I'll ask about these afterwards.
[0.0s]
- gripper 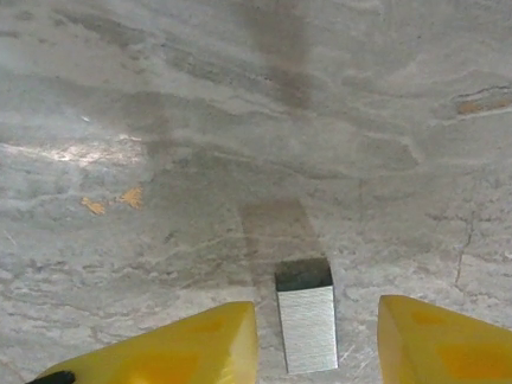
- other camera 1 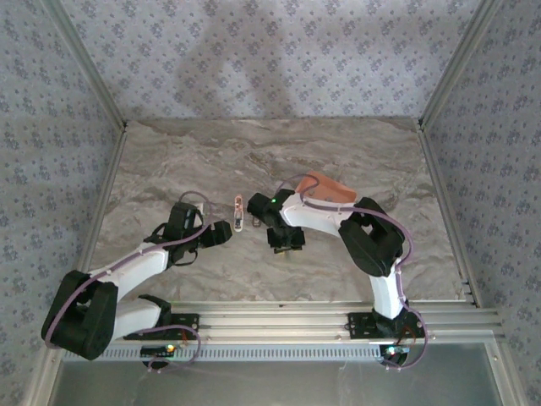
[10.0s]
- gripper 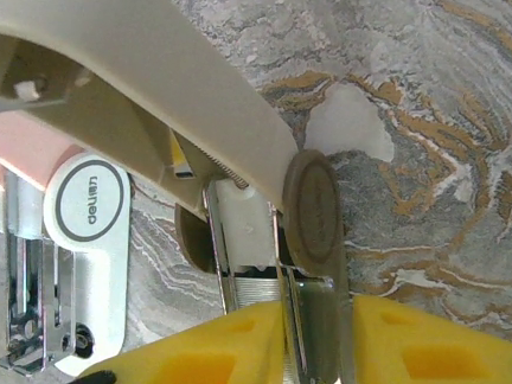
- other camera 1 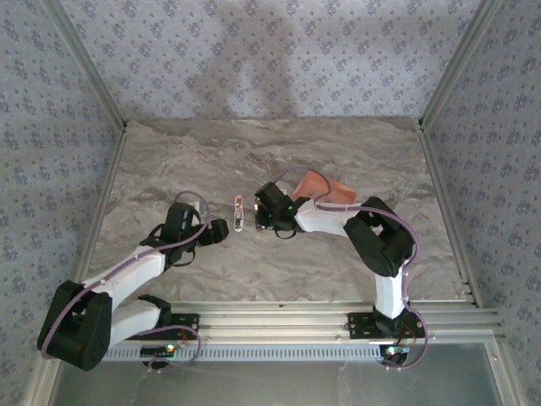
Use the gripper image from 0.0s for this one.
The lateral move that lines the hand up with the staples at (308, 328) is 0.2 centimeters to the left.
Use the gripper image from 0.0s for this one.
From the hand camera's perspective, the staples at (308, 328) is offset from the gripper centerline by 1.5 centimeters down.
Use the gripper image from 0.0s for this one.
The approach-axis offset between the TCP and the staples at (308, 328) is 1.2 centimeters.
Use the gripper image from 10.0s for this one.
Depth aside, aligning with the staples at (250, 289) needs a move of 1.4 centimeters to the left and 0.3 centimeters up.
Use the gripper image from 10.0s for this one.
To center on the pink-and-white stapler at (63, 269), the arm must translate left.
